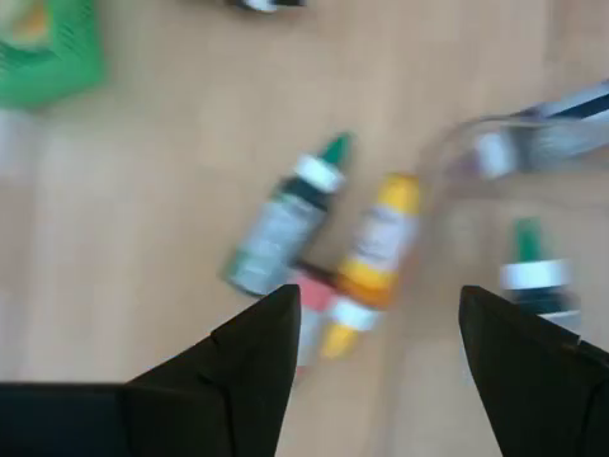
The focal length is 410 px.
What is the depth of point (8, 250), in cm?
33.6
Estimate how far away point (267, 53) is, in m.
0.299
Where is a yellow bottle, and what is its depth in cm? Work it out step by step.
Position in the image: (367, 272)
Edges: (337, 356), (406, 174)
Size in pixels = sqrt((406 - 337)^2 + (356 - 174)^2) = 195 px
Real size ≈ 11.9 cm
Distance = focal length * real size / size in pixels = 410 * 11.9 / 195 = 25.0 cm
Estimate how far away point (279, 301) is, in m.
0.093
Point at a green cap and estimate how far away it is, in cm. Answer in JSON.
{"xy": [335, 152], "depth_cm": 26.3}
